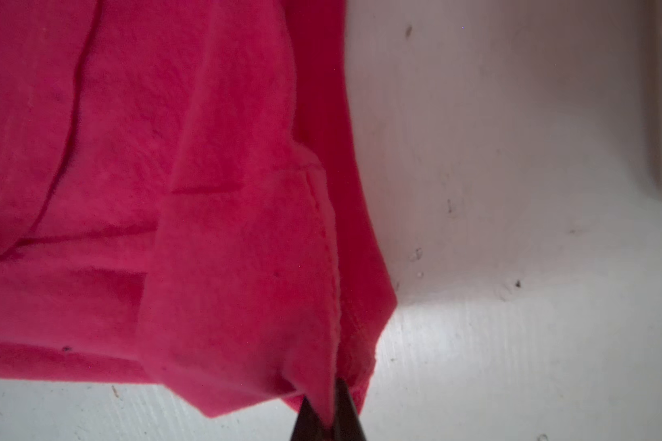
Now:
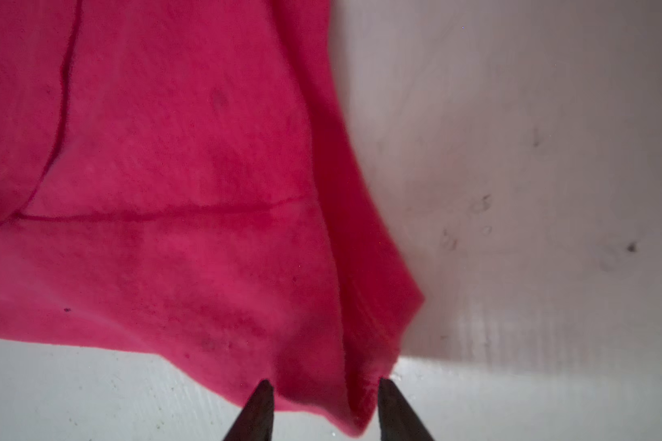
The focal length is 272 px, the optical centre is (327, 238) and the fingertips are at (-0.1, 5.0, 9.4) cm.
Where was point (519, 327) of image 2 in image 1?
[449, 347]
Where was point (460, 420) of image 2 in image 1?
[410, 426]
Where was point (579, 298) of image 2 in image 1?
[487, 322]
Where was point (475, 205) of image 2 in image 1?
[410, 256]
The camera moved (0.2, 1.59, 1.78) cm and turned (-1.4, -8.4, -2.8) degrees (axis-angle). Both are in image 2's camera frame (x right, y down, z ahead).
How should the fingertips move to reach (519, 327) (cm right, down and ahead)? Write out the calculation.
In image 1: (449, 347)
Lens distortion: small, but non-square pixels can throw off triangulation
Estimated depth ≈ 9.1 cm
Right of the camera ≈ 6.4 cm
Down from the camera ≈ 2.8 cm
Offset = (right, down, depth) - fingertips = (6.4, 2.8, 9.1) - (-0.1, 5.0, 9.4) = (6.5, -2.2, -0.3) cm
Would closing now pinch that exact spot? no
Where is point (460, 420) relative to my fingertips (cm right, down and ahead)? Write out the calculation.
In image 1: (410, 426)
Lens distortion: small, but non-square pixels can throw off triangulation
Estimated depth ≈ 10.6 cm
Right of the camera ≈ 5.2 cm
Down from the camera ≈ 6.7 cm
Offset = (right, down, depth) - fingertips = (5.2, 6.7, 10.6) - (-0.1, 5.0, 9.4) = (5.3, 1.7, 1.2) cm
Would closing now pinch that exact spot? no
